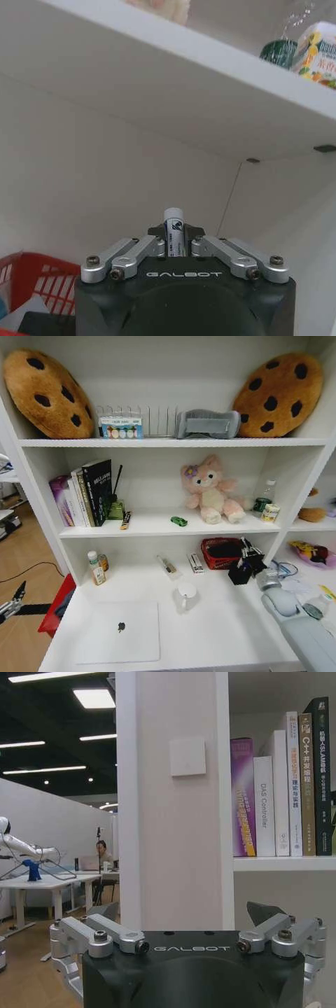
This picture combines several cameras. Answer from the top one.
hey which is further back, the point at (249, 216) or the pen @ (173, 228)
the point at (249, 216)
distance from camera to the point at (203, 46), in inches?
around 6 inches
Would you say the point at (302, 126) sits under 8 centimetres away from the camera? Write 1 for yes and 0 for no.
0
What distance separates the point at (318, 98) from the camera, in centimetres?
around 16 centimetres
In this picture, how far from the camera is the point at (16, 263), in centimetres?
around 33 centimetres
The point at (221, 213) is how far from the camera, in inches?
around 15 inches
